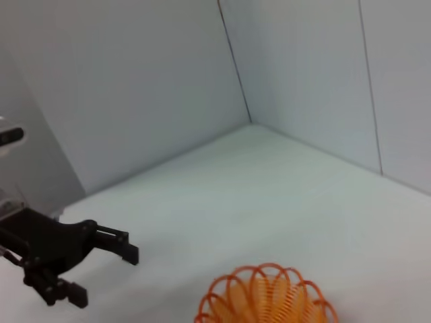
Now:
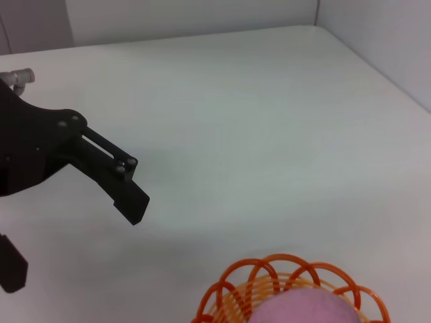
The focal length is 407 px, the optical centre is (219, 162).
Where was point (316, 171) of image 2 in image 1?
[266, 219]
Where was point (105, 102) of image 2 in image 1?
[118, 224]
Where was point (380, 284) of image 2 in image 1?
[313, 270]
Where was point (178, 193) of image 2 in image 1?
[179, 263]
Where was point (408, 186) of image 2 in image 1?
[325, 208]
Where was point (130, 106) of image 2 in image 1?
[136, 221]
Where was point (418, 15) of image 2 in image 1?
[302, 100]
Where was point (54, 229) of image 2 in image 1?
[106, 310]
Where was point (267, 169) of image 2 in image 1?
[234, 228]
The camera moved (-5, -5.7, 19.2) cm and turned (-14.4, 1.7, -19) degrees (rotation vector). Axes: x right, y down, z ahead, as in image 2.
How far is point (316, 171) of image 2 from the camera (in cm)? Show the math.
In image 1: (266, 219)
Lens distortion: small
Without the rotation = (266, 219) rotated by (14.4, -1.7, 19) degrees = (250, 128)
Parallax in x = 250 - 316 = -66 px
Pixels from centre = 250 - 219 = 31 px
Depth = (focal length * move right - pixels from centre * move ahead) / parallax = (407 * (-5) - 31 * 19.2) / (-66) = (-2035 - 595.2) / (-66) = -2630.2 / (-66) = 39.9 cm
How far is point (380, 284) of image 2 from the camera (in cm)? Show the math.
In image 1: (313, 270)
Lens distortion: small
Without the rotation = (313, 270) rotated by (14.4, -1.7, 19) degrees = (275, 188)
Parallax in x = 275 - 380 = -105 px
Pixels from centre = 275 - 219 = 56 px
Depth = (focal length * move right - pixels from centre * move ahead) / parallax = (407 * (-5) - 56 * 19.2) / (-105) = (-2035 - 1075.2) / (-105) = -3110.2 / (-105) = 29.6 cm
